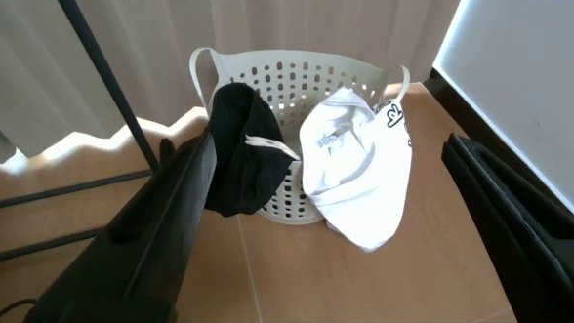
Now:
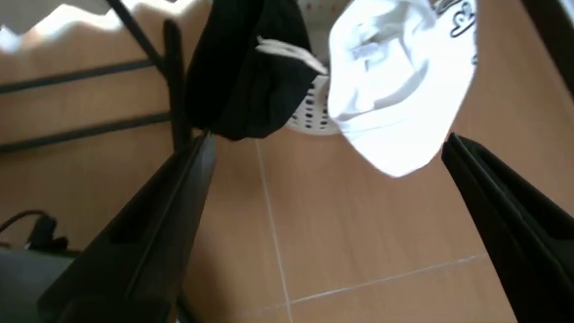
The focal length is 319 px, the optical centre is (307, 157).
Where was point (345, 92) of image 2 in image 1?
[315, 173]
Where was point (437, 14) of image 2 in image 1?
[375, 112]
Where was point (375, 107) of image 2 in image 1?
[340, 183]
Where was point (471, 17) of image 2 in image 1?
[399, 113]
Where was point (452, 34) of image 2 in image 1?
[388, 125]
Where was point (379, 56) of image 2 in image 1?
[338, 143]
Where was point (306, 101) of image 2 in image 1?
[284, 187]
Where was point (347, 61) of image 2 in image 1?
[314, 149]
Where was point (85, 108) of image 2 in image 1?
[80, 217]
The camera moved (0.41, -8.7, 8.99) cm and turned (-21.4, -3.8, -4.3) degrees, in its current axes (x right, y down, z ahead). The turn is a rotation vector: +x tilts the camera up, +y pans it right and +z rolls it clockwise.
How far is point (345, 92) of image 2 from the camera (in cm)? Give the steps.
Same point in image 1: (315, 173)
Lens distortion: small
With the camera's turn undone = (315, 173) rotated by (21.4, 3.8, 4.3) degrees = (341, 51)
Disparity in y = 51 - 92 = -41 px
Pixels from centre = 51 - 157 = -106 px
Depth = (focal length * move down - pixels from centre * move ahead) / disparity = (319 * (-8.7) - (-106) * 8.99) / (-41) = (-2775.3 - (-952.94)) / (-41) = -1822.36 / (-41) = 44.4 cm
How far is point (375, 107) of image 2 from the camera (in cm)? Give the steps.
Same point in image 1: (340, 183)
Lens distortion: small
With the camera's turn undone = (340, 183) rotated by (21.4, 3.8, 4.3) degrees = (366, 64)
Disparity in y = 64 - 107 = -43 px
Pixels from centre = 64 - 157 = -93 px
Depth = (focal length * move down - pixels from centre * move ahead) / disparity = (319 * (-8.7) - (-93) * 8.99) / (-43) = (-2775.3 - (-836.07)) / (-43) = -1939.23 / (-43) = 45.1 cm
